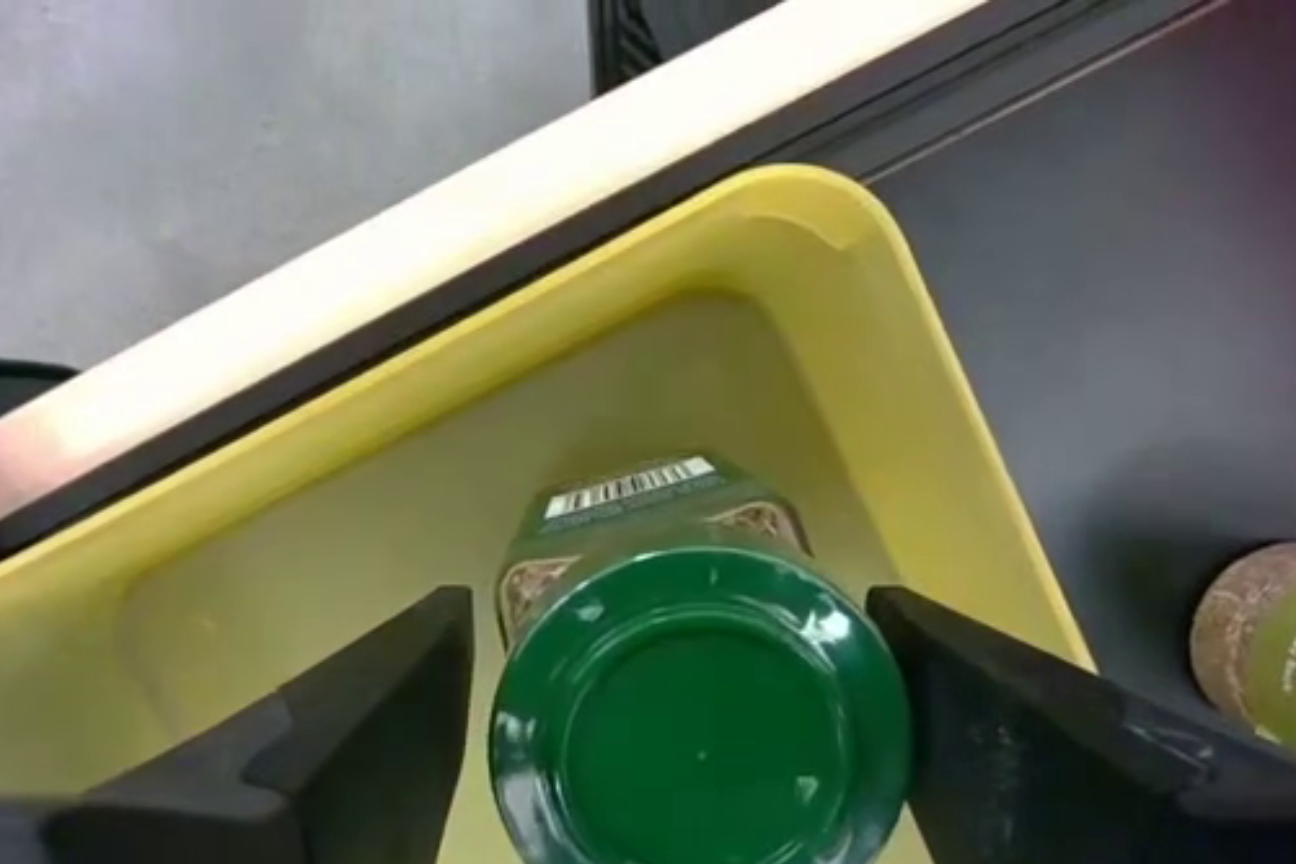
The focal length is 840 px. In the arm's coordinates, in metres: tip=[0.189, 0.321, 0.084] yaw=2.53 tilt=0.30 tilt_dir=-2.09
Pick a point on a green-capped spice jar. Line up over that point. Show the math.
Green-capped spice jar: at (702, 723)
Spot straight below the gripper: (674, 619)
Offset right in the picture ≈ 0.001 m
Offset up in the picture ≈ -0.004 m
Picture right, in the arm's axes = (cos(yaw), sin(yaw)) = (cos(2.53), sin(2.53)) = (-0.819, 0.574)
Picture up, in the arm's axes = (-sin(yaw), cos(yaw)) = (-0.574, -0.819)
Move = offset right × picture right + offset up × picture up = 0.001 × (-0.819, 0.574) + (-0.004) × (-0.574, -0.819) = (0.001, 0.004) m
Goal = tip + move = (0.189, 0.321) + (0.001, 0.004) = (0.190, 0.325) m
Distance to move = √(0.001² + 0.004²) = 0.004 m
Lined up already (within 0.02 m)? 0.004 < 0.02, so yes
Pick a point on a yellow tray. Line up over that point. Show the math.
Yellow tray: at (735, 337)
Spot straight below the gripper: (674, 619)
Offset right in the picture ≈ 0.016 m
Offset up in the picture ≈ 0.044 m
Picture right, in the arm's axes = (cos(yaw), sin(yaw)) = (cos(2.53), sin(2.53)) = (-0.819, 0.574)
Picture up, in the arm's axes = (-sin(yaw), cos(yaw)) = (-0.574, -0.819)
Move = offset right × picture right + offset up × picture up = 0.016 × (-0.819, 0.574) + 0.044 × (-0.574, -0.819) = (-0.038, -0.027) m
Goal = tip + move = (0.189, 0.321) + (-0.038, -0.027) = (0.151, 0.294) m
Distance to move = √((-0.038)² + (-0.027)²) = 0.047 m
Lined up already (within 0.02 m)? 0.047 ≥ 0.02, so no
